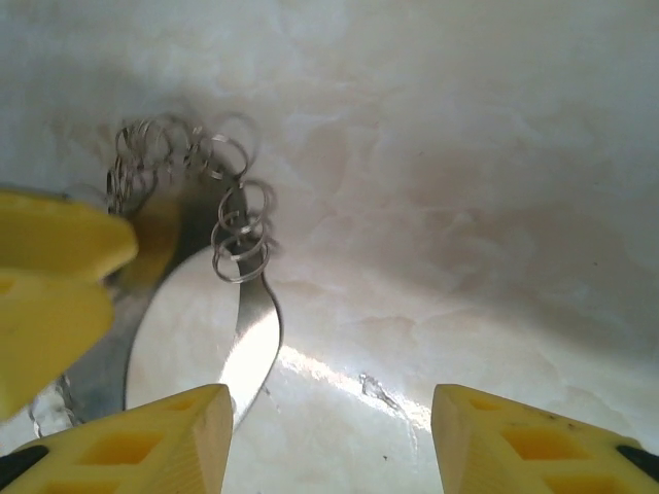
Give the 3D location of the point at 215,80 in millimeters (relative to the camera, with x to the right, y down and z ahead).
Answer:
(-48, -73, 171)

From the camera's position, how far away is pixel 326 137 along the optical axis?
6.01 inches

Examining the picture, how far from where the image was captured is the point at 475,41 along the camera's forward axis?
129 millimetres

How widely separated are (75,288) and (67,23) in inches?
6.61

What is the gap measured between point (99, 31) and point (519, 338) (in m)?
0.231

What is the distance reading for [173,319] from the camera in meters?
0.191

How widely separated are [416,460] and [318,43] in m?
0.159

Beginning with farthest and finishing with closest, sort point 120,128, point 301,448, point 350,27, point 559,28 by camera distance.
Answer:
point 120,128 → point 301,448 → point 350,27 → point 559,28

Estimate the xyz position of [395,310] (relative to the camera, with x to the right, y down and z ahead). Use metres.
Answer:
(0.024, 0.021, 0.147)

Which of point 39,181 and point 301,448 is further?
point 39,181

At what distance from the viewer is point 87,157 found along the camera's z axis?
0.680 feet

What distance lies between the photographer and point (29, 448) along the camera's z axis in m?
0.065

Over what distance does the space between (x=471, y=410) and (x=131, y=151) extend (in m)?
0.187

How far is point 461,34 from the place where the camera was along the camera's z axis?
5.15 inches

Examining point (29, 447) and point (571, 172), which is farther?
point (571, 172)

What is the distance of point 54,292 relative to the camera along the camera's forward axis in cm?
11.1

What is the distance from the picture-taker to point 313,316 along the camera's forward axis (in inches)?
6.32
